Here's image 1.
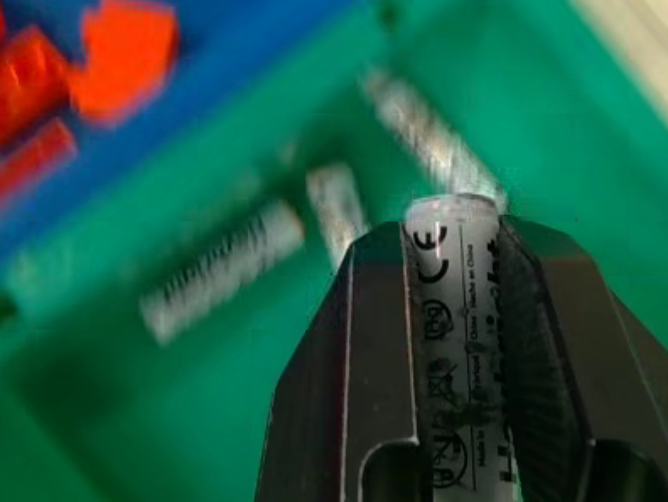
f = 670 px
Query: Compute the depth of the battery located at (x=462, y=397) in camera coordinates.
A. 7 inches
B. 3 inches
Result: B.
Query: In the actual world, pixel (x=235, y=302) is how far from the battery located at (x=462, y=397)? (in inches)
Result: 4 inches.
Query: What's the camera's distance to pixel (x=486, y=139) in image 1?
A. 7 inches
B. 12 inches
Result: A.
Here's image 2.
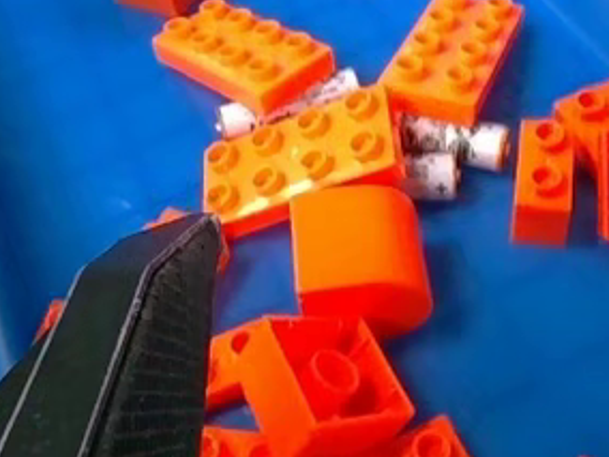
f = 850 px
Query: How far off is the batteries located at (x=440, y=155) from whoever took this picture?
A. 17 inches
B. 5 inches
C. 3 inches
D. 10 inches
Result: D.
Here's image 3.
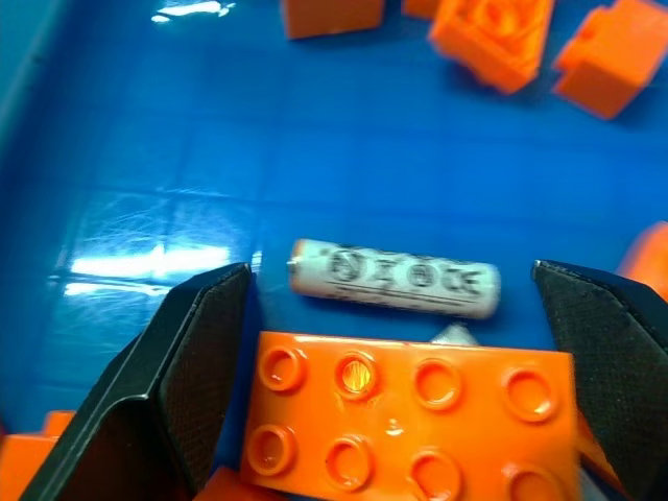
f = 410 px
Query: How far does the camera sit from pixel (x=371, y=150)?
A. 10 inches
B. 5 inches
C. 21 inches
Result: B.
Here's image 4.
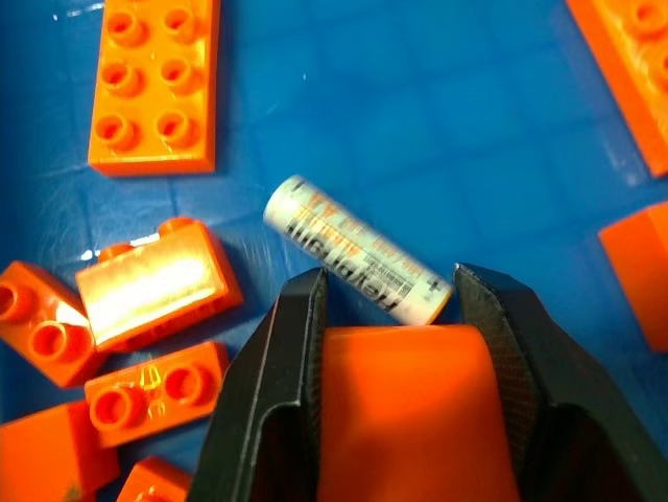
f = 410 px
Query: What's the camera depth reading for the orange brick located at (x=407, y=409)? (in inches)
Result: 3 inches.
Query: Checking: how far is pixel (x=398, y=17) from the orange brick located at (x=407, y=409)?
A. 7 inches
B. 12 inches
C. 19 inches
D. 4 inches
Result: D.
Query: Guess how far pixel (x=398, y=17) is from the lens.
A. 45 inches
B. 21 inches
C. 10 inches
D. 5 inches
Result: D.
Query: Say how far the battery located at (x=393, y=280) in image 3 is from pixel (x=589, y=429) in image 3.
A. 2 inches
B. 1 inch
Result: A.
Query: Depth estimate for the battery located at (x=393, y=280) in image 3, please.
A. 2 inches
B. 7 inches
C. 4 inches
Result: C.
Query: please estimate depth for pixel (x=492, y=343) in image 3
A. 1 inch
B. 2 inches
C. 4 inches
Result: C.
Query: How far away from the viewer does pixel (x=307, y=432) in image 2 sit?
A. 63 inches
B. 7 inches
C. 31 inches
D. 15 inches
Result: B.
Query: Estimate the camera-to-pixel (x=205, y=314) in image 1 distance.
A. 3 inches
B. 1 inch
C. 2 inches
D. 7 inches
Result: D.
